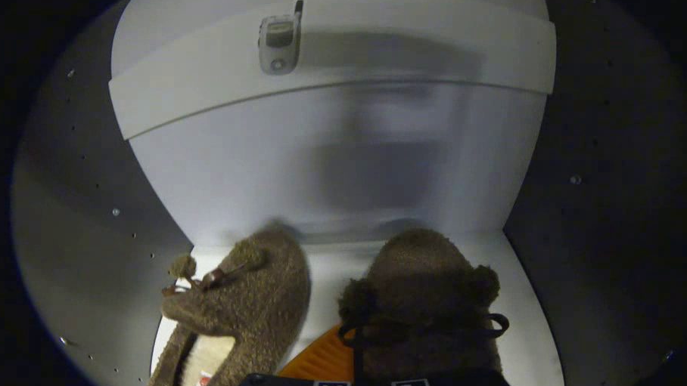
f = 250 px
Operator: Which of the two, the surface at (272, 171) or the white shelf at (337, 59), is further from the camera?
Robot: the surface at (272, 171)
Operator: Please determine whether the surface at (319, 333) is closer to the camera than the surface at (486, 185). Return a boolean.
Robot: true
Operator: What's the depth to the surface at (407, 109)?
Robot: 0.137 metres
Operator: From this vantage point, how far off is the surface at (271, 100)?
Robot: 0.137 metres
